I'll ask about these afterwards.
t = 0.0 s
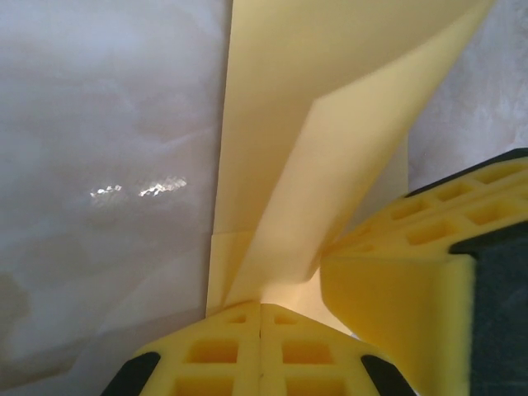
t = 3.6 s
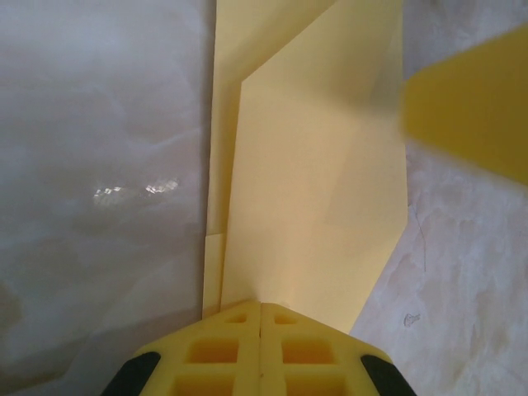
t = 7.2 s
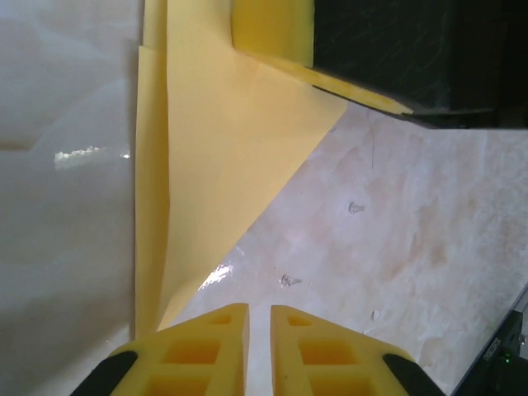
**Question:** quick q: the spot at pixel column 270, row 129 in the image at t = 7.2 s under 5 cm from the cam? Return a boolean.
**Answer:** false

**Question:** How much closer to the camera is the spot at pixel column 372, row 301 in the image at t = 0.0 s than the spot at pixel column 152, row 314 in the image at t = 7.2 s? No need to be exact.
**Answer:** 2 cm

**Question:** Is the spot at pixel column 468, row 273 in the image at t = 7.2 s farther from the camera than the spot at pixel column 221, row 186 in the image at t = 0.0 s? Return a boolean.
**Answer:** true

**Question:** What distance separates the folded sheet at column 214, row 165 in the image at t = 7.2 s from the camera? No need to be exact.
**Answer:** 11 cm

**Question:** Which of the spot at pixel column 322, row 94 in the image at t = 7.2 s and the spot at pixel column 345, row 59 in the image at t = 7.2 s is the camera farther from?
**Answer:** the spot at pixel column 322, row 94 in the image at t = 7.2 s

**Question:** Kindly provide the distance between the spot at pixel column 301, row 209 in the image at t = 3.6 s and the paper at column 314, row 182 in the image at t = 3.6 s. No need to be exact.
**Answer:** 1 cm

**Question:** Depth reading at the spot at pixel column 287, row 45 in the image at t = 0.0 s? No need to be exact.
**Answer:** 10 cm

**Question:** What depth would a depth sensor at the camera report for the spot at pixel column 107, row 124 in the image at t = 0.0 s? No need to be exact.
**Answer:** 7 cm

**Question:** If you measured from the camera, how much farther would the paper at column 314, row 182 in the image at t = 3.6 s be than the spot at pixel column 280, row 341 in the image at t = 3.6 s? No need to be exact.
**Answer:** 4 cm

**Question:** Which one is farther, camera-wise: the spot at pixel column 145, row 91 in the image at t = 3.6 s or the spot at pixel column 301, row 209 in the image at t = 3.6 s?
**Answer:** the spot at pixel column 301, row 209 in the image at t = 3.6 s

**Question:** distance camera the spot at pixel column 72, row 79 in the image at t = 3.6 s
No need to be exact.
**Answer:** 7 cm

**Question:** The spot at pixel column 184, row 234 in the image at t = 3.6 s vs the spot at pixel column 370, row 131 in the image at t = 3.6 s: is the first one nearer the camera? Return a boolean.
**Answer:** true

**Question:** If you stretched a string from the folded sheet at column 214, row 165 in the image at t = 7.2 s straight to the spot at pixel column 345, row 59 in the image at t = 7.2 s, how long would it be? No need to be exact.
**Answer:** 6 cm

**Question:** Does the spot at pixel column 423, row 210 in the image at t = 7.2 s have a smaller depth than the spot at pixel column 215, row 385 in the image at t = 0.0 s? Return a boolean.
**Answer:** false

